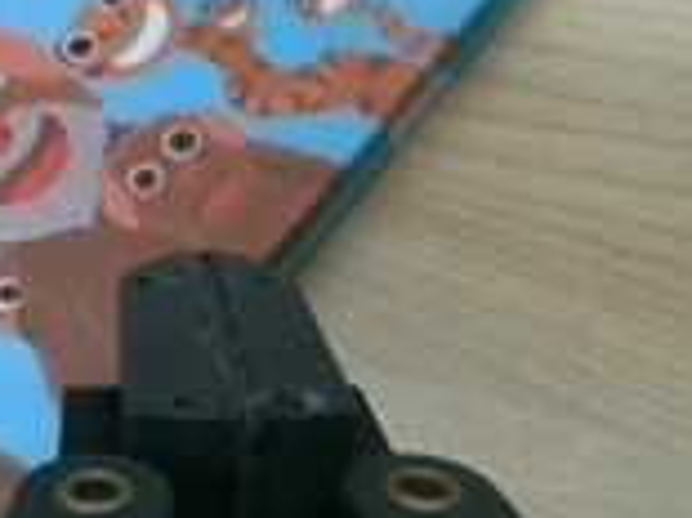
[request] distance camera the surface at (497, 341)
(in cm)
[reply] The camera is 12.0 cm from the surface at (497, 341).
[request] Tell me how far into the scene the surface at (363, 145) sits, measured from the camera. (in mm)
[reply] 127 mm, roughly.
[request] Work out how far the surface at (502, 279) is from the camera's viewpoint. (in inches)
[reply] About 4.9 in.
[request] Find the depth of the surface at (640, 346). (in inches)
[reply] Roughly 4.7 in from the viewpoint.
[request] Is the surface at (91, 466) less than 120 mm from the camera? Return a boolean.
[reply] true
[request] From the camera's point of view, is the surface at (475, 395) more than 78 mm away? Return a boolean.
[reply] true
